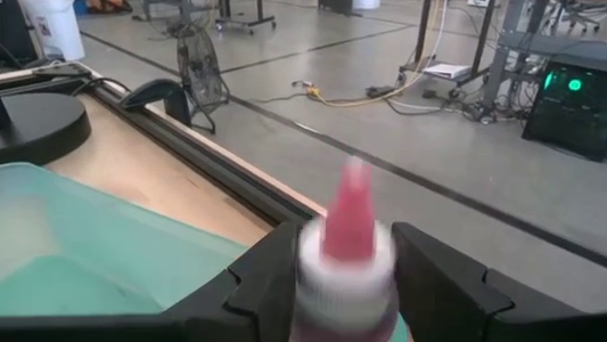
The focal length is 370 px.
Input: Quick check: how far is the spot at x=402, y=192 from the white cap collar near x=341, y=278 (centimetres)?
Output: roughly 176 centimetres
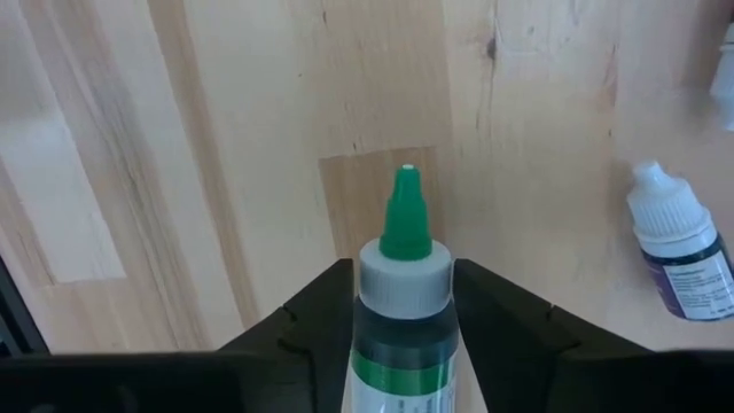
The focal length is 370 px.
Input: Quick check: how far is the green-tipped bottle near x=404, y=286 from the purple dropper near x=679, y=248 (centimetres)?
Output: roughly 8 centimetres
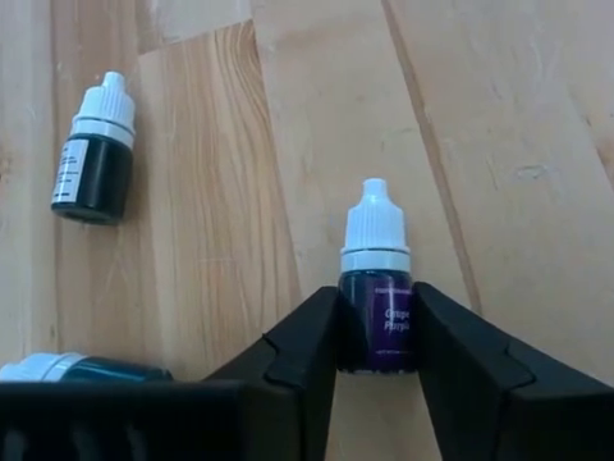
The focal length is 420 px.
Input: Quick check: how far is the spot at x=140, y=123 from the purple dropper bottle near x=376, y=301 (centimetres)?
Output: roughly 8 centimetres
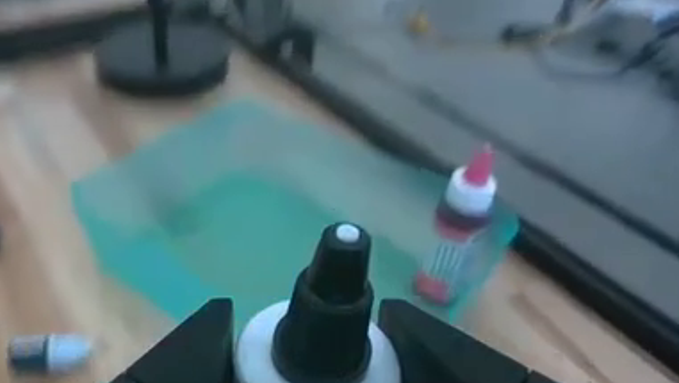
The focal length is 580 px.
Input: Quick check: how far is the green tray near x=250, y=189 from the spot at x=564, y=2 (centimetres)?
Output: roughly 333 centimetres
